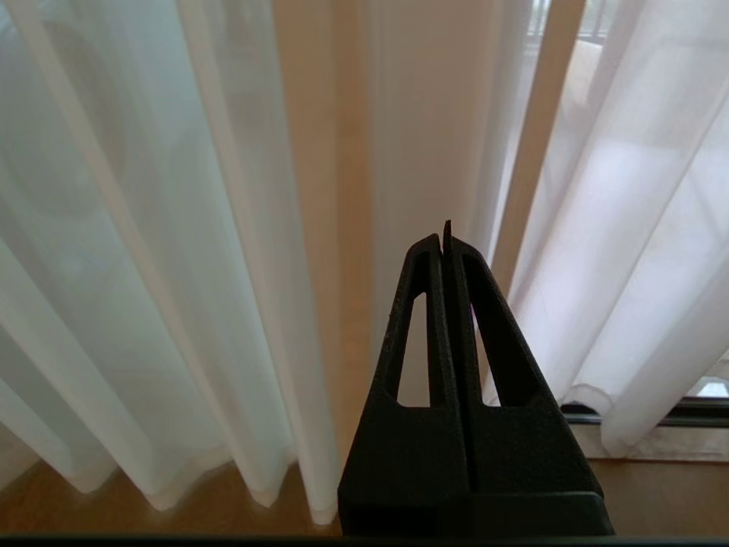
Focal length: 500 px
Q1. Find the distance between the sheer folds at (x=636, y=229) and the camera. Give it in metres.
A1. 0.673m

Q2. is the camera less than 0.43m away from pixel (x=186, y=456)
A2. no

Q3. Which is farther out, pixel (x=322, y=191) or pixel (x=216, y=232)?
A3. pixel (x=216, y=232)

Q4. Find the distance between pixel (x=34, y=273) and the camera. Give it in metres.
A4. 0.715m

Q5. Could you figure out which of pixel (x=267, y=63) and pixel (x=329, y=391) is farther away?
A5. pixel (x=329, y=391)

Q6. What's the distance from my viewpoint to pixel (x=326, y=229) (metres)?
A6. 0.462m

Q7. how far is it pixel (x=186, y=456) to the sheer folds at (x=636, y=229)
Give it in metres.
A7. 0.940m

